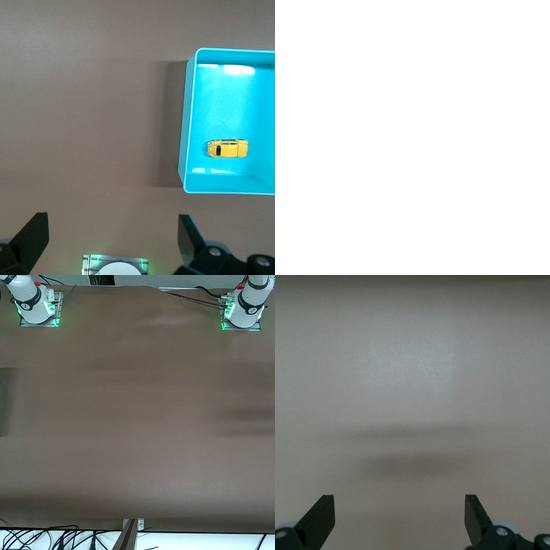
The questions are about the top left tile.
Q: Could you work out the distance between the surface at x=197, y=177 and the car @ x=227, y=148? Report lengths in meters. Roughly is fine. Just the number.
A: 0.11
Q: Work out how far the surface at x=210, y=258 is from the surface at x=123, y=146. Report lengths in meters. Roughly is fine. Just the number.
A: 0.49
Q: Give an estimate of the distance between the surface at x=145, y=13 and the surface at x=230, y=262. Report lengths in meters. Roughly is fine. Just the number.
A: 0.56
Q: At what distance from the camera does the surface at x=112, y=184 appear? Report lengths in meters. Roughly is fine. Just the number.
A: 0.61
Q: Say the depth of the surface at x=197, y=177. Report lengths in meters. Roughly is fine. Just the number.
A: 0.59
Q: The car @ x=227, y=148 or the surface at x=33, y=241: which one is nearer the camera?
A: surface at x=33, y=241
